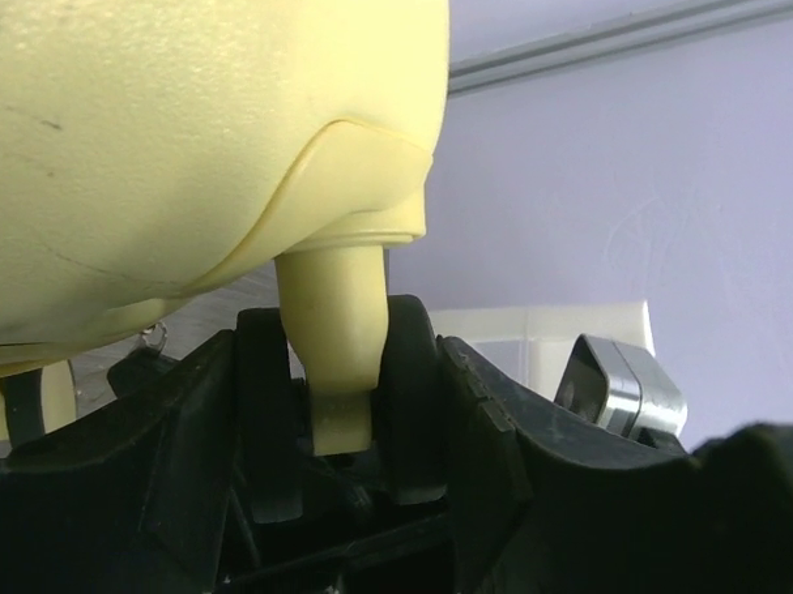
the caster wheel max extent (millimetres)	47
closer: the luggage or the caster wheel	luggage
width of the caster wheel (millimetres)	15
